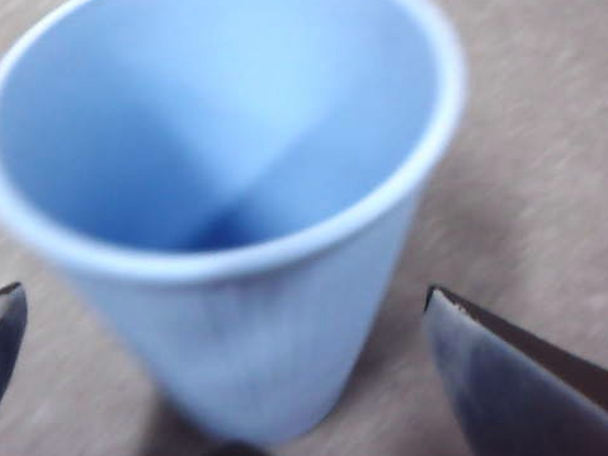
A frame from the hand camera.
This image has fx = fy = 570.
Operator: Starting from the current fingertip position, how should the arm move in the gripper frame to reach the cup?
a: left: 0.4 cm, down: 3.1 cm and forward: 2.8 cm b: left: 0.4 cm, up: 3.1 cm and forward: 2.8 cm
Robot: b
